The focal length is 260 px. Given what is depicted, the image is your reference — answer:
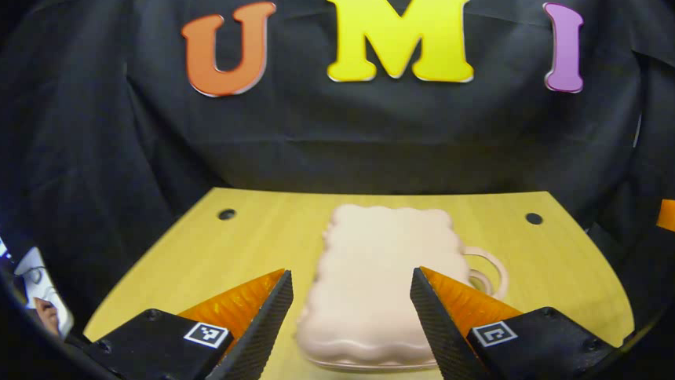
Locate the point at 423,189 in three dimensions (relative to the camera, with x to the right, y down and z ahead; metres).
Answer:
(0.234, 0.002, 0.652)

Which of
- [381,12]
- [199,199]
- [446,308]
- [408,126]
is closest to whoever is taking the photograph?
[446,308]

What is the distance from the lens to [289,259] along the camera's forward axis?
19.16 inches

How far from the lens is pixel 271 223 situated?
0.595 metres

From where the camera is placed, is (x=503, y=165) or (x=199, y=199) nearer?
(x=503, y=165)

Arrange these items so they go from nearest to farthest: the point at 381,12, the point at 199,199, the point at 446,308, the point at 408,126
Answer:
the point at 446,308 < the point at 381,12 < the point at 408,126 < the point at 199,199

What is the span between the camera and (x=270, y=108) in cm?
58.4

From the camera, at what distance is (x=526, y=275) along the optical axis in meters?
0.370

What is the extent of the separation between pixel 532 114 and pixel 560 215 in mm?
339

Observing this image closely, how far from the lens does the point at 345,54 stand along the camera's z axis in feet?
1.552

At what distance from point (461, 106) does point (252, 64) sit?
1.736 ft

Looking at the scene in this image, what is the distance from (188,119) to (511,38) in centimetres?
90.9

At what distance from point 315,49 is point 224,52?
250 millimetres

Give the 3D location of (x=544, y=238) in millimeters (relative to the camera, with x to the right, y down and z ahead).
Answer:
(495, 151, 442)

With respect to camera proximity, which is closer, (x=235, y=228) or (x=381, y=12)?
(x=381, y=12)

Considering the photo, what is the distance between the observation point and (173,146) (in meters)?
0.691

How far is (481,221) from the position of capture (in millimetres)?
537

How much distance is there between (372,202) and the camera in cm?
65.8

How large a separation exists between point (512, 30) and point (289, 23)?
54.1 cm

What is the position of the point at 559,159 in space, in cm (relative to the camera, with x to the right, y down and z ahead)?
(67.1, -8.5, 52.9)

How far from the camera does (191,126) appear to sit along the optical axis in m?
0.634

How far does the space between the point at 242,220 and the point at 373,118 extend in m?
0.436

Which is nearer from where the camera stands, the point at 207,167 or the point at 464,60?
the point at 464,60
